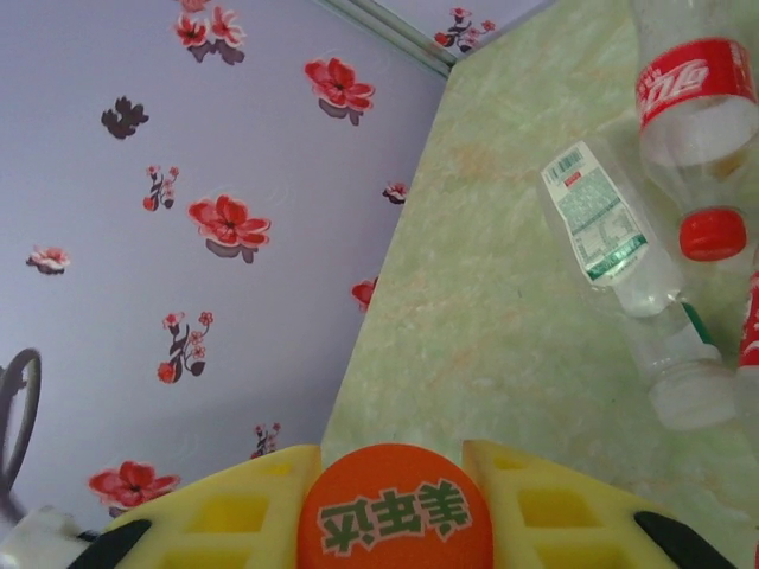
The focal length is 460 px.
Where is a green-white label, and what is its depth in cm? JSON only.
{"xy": [607, 237], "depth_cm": 28.3}
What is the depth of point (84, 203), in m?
0.600
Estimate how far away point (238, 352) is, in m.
0.696
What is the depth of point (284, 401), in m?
0.729
